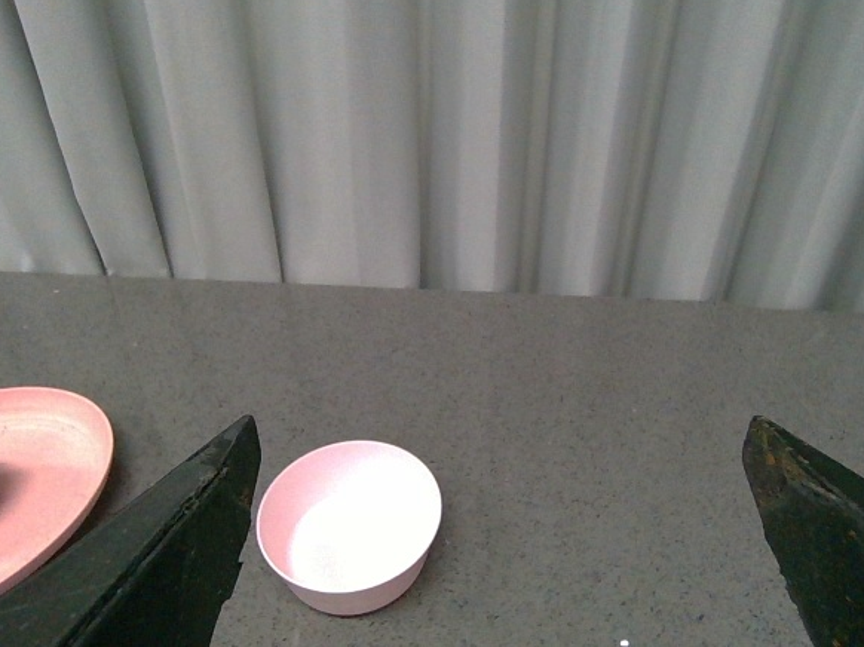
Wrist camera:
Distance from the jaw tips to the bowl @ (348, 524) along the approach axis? Approx. 21.4 centimetres.
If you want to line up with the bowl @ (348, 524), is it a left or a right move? Left.
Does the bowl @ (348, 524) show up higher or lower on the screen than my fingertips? Lower.
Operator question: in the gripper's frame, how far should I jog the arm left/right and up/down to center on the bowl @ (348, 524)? 7.7 centimetres to the left, 29.0 centimetres down.
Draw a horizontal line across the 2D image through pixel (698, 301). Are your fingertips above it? No.
